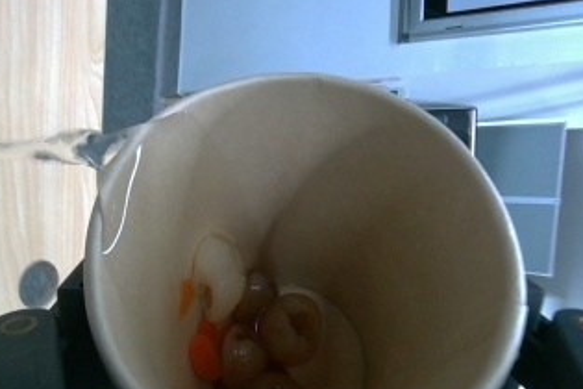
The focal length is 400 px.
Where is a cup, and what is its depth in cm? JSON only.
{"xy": [298, 163], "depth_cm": 11.1}
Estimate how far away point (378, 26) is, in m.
1.342
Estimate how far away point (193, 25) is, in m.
1.605
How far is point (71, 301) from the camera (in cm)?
7.5
